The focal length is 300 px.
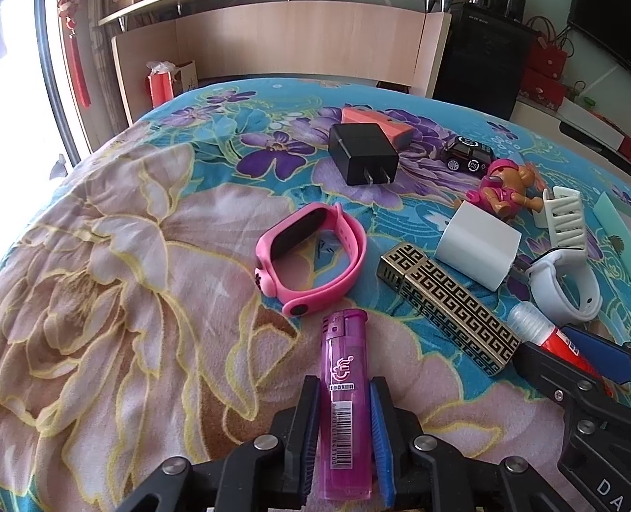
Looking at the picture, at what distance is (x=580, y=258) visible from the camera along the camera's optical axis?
13.6 centimetres

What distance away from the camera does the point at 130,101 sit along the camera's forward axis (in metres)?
1.015

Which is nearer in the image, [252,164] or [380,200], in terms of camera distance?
[380,200]

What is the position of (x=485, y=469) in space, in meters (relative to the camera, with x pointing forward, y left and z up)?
(0.056, -0.045, -0.056)

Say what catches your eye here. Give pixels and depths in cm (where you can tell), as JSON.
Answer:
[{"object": "purple lighter", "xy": [345, 403], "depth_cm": 10.1}, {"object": "bottle", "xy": [539, 325], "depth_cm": 11.4}, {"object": "floral cloth", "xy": [89, 280], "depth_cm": 14.3}, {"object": "pink band", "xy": [310, 256]}]

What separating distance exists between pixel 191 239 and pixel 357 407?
12.9cm

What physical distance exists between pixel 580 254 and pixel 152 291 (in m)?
0.252

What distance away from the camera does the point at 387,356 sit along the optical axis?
0.403ft

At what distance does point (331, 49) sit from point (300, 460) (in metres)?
1.502

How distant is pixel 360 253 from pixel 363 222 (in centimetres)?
4.0

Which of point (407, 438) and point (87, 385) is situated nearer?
point (407, 438)

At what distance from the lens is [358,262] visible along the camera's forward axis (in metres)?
0.140

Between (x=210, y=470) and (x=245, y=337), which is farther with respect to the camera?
(x=245, y=337)

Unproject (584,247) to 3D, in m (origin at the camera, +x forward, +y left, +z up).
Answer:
(0.155, -0.192, 0.017)

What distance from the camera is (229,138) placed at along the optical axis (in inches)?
9.39

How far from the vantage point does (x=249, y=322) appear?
13.3 cm

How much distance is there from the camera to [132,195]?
0.192 metres

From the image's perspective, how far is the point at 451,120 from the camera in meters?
0.329
